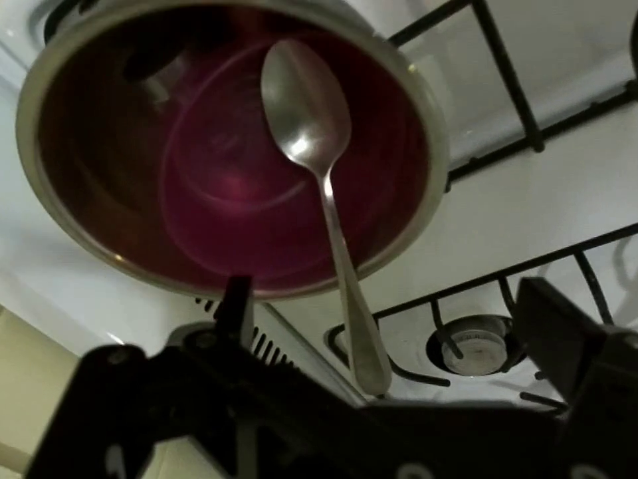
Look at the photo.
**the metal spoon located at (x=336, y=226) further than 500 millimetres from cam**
No.

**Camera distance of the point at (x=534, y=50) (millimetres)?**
286

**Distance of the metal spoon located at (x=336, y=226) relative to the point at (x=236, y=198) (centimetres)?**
5.6

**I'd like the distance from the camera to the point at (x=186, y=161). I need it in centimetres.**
24.2

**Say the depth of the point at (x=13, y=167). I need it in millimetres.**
290

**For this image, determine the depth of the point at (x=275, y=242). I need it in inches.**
10.4

